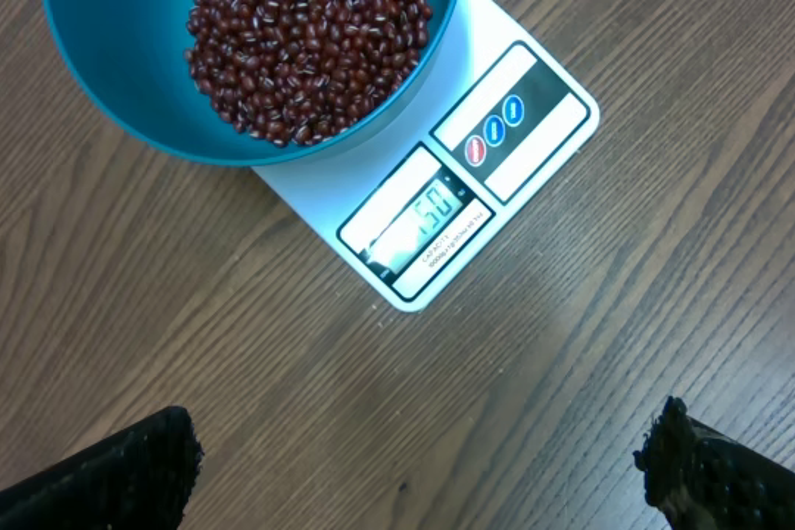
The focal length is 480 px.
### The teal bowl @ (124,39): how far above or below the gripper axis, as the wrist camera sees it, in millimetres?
Roughly 71 millimetres up.

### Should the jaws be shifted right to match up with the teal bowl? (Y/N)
N

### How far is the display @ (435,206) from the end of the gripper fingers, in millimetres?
That's about 172 millimetres.

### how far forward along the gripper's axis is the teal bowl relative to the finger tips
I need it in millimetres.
168 millimetres more.

